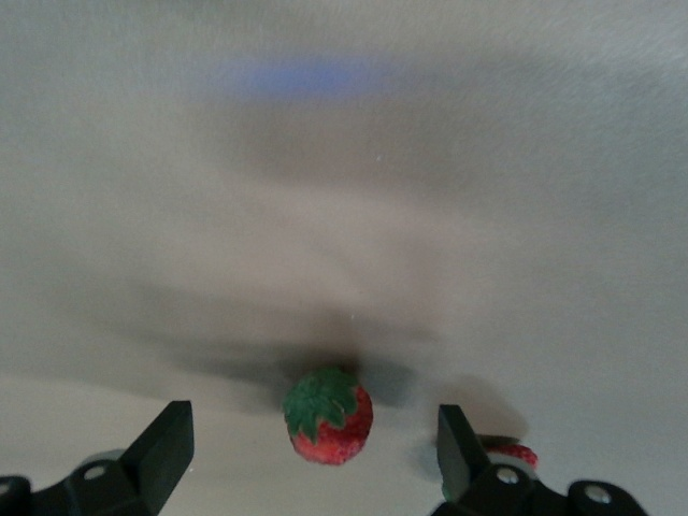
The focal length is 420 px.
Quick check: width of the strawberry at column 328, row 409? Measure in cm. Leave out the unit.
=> 3.1
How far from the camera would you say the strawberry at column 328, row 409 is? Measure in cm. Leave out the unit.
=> 13.8
